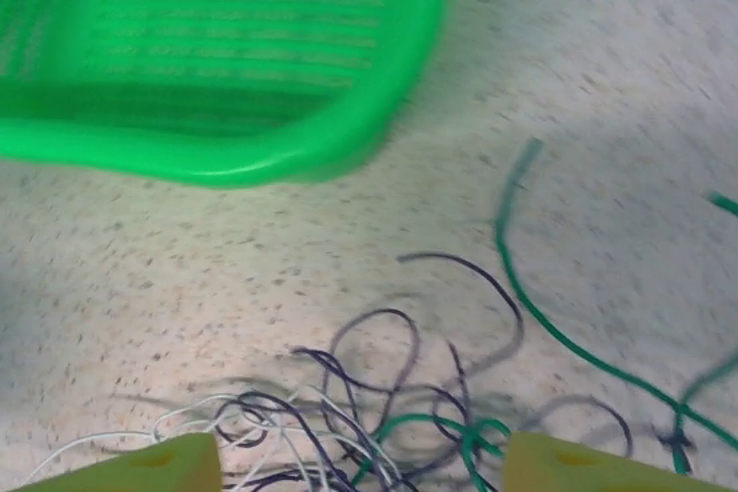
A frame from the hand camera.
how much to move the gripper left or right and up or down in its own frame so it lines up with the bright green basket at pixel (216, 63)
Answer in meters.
Left by 0.075 meters and up by 0.046 meters.
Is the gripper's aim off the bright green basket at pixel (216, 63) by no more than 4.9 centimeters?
No.
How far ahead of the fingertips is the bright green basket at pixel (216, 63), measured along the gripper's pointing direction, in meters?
About 0.226 meters.
